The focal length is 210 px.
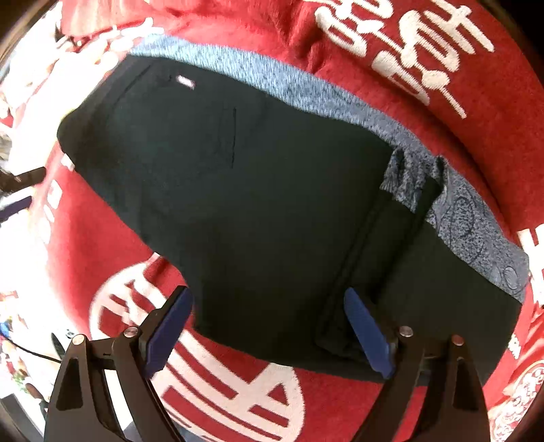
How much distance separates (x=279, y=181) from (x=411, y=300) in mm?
117

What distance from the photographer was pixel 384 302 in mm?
110

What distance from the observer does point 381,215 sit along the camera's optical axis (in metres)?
0.120

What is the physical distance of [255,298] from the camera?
0.125m

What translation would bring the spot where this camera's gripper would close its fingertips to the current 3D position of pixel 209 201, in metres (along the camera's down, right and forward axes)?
(-0.057, -0.039, 0.006)

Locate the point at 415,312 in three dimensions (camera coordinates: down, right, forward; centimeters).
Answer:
(5.2, 9.7, 10.5)

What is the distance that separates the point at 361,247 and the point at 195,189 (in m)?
0.115

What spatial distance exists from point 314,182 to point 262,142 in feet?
0.148

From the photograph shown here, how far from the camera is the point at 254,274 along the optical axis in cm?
12.7

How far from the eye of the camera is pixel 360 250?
12.0 cm

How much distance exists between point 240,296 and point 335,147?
11.8 centimetres

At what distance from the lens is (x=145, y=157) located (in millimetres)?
138

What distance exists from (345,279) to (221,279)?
7.7cm

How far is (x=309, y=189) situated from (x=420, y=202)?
0.082 metres

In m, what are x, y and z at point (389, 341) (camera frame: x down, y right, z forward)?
(0.041, 0.046, 0.062)

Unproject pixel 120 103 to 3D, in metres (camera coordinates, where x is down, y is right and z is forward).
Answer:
(-0.135, -0.153, 0.147)

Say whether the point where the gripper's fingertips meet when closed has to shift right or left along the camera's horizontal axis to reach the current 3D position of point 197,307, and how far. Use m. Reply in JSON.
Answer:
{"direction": "left", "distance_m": 0.048}

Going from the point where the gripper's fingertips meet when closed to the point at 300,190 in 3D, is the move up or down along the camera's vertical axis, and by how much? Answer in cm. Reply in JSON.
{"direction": "up", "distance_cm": 6.3}

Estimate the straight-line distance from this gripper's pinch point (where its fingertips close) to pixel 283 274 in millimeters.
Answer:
15

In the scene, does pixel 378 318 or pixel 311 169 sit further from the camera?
pixel 311 169

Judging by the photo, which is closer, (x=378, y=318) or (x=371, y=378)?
(x=378, y=318)

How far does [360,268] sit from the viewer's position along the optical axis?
0.118 m

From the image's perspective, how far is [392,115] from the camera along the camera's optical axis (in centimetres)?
13.4

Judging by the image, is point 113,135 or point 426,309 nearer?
point 426,309

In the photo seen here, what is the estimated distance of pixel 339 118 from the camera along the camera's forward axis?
13.2 centimetres
